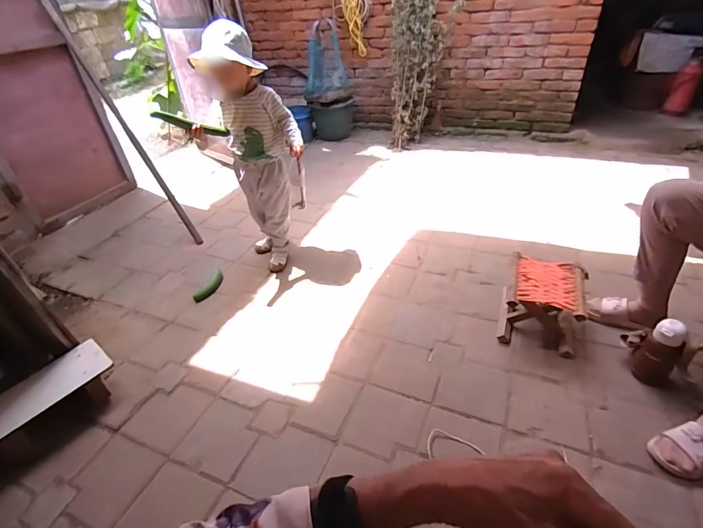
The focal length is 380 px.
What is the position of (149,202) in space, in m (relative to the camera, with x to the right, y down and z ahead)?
(-1.353, -0.412, 2.567)

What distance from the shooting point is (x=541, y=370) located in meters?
1.22

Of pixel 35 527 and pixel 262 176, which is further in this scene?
pixel 262 176

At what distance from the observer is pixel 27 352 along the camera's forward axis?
1.25 meters

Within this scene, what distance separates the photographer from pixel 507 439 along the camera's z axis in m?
1.05

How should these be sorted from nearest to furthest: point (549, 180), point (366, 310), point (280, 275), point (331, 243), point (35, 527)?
point (35, 527), point (366, 310), point (280, 275), point (331, 243), point (549, 180)

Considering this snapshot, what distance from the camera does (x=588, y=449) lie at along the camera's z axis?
999 mm

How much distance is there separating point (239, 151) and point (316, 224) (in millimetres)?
648

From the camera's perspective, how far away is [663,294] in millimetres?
1224

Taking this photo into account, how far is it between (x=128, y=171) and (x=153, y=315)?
4.491 ft

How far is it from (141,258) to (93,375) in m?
0.92

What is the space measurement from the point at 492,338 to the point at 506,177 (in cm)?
161.5

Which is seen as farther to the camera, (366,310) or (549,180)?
(549,180)

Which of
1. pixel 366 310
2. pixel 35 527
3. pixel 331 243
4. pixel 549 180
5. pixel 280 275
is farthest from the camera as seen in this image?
pixel 549 180

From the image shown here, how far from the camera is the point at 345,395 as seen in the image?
1181mm

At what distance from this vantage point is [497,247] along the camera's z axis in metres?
1.80

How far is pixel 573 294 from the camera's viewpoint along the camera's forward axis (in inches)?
49.02

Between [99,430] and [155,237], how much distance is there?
118.4cm

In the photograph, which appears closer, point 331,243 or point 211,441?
point 211,441

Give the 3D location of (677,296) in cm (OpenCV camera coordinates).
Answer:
(125.0, 12.3, 147.2)

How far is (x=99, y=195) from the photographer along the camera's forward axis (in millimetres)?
2375

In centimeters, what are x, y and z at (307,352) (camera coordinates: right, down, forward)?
(-15.6, 31.1, 134.5)

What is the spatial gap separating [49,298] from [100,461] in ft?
3.21
